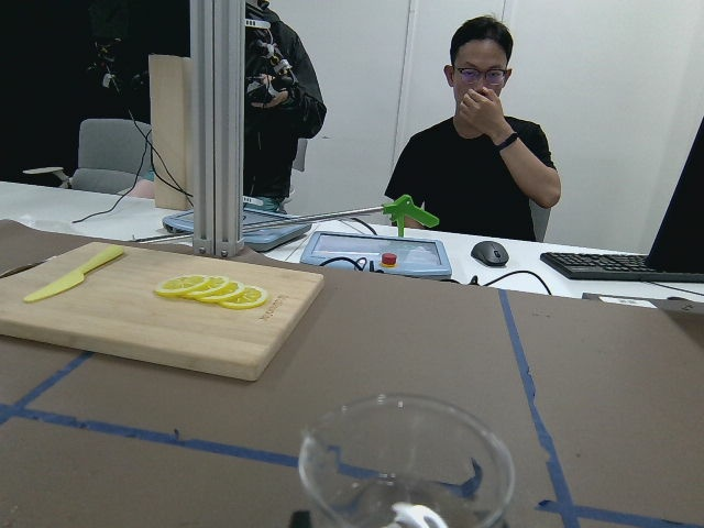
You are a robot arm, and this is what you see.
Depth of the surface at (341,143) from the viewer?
2.592 m
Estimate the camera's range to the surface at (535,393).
0.455 m
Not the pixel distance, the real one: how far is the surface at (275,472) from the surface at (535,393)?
0.245 m
